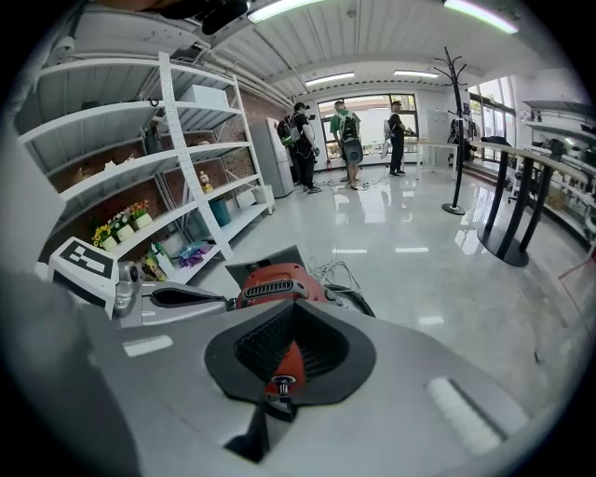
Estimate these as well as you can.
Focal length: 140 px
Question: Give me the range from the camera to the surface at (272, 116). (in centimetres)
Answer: 322.1 centimetres, roughly.

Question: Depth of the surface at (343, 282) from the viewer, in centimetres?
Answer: I'd say 77.1 centimetres.

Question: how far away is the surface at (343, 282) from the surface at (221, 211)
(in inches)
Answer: Approximately 55.1 inches.

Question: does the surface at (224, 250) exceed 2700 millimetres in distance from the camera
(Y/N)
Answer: N

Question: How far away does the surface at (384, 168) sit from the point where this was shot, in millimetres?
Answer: It's 3731 millimetres away.

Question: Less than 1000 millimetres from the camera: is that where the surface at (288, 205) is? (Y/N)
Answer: N

